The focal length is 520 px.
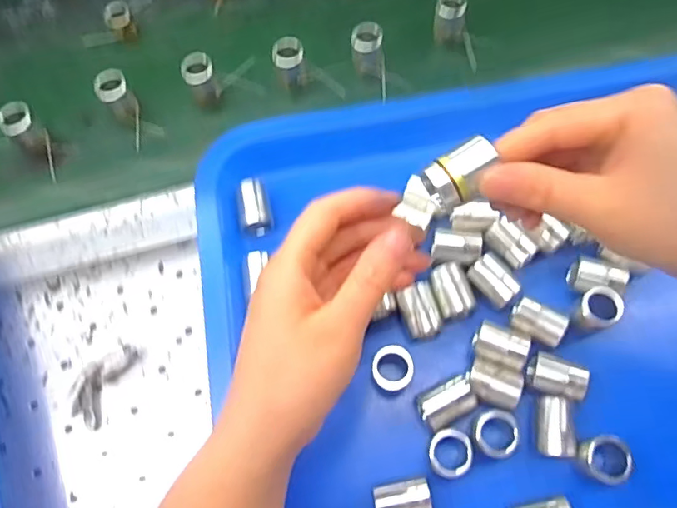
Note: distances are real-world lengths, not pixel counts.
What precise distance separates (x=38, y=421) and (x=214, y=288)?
0.14m

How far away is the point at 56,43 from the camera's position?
1.466 feet

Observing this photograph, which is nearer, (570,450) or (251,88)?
(570,450)

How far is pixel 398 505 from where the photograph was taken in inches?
10.89

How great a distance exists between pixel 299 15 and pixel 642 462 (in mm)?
423

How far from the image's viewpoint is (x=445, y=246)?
12.85 inches

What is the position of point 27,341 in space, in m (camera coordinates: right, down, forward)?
(-0.198, 0.055, 0.343)

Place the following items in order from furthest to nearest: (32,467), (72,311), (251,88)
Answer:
(251,88) > (72,311) > (32,467)

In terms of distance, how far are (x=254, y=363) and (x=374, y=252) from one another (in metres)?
0.07

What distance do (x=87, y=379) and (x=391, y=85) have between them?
0.973 feet

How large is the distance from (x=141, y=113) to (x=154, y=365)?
19.1 centimetres

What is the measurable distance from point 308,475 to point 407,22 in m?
0.36

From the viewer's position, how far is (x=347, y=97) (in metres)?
0.41

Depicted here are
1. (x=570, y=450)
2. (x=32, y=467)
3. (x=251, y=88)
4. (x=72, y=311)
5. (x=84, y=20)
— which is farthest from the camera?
(x=84, y=20)

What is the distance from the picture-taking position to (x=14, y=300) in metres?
0.35

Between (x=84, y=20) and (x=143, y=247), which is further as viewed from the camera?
(x=84, y=20)

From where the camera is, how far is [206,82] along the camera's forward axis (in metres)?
0.40

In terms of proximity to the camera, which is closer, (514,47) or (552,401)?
(552,401)

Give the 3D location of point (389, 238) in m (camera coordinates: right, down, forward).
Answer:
(0.022, -0.007, 0.222)

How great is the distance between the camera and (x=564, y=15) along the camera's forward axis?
1.411ft

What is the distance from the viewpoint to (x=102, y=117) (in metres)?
0.41

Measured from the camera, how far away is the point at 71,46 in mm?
445

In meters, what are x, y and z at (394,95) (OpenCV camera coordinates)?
(0.044, -0.123, 0.403)
